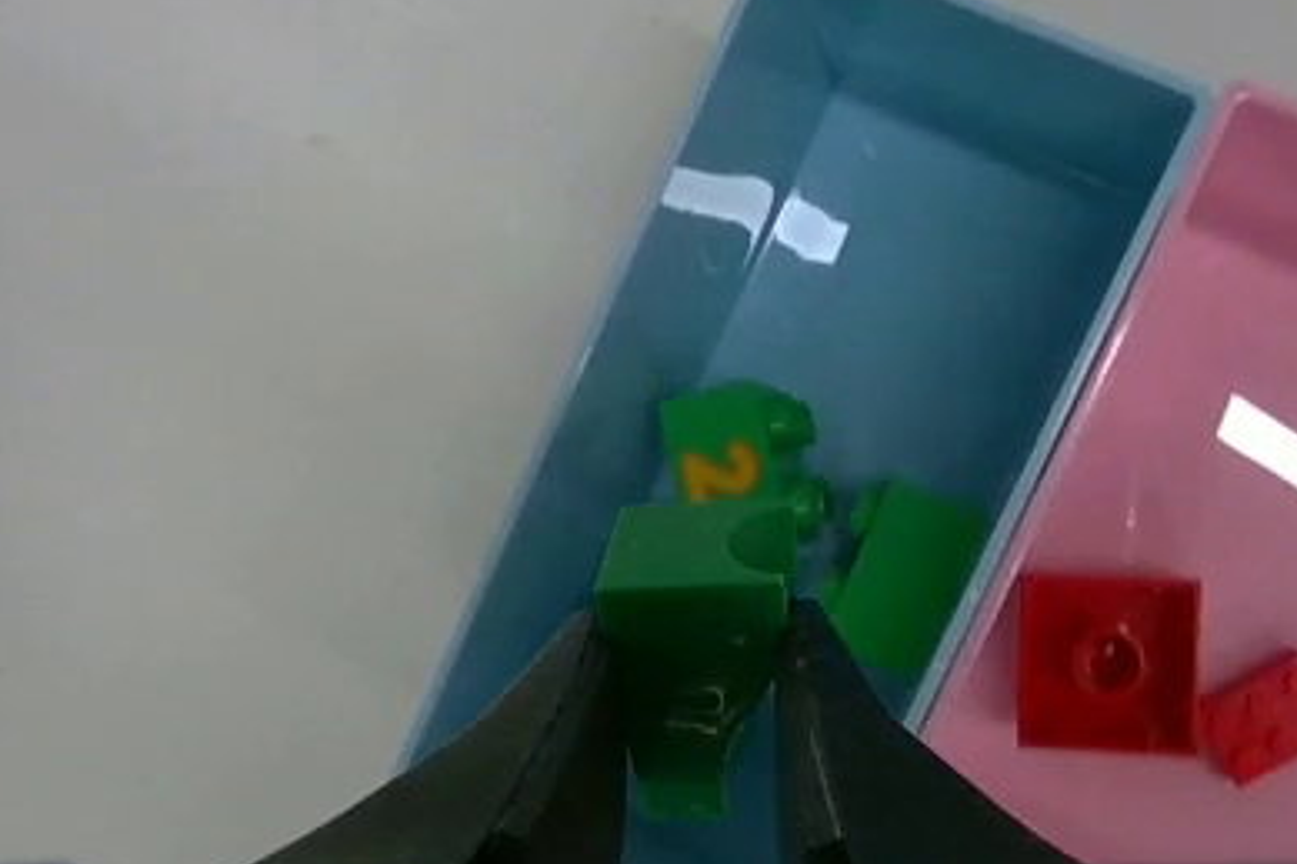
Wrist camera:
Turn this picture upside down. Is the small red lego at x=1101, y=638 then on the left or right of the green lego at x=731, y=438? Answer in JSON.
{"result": "left"}
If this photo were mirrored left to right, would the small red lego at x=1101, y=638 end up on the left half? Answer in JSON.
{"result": "yes"}
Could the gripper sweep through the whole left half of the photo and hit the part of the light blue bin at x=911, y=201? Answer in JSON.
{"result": "no"}
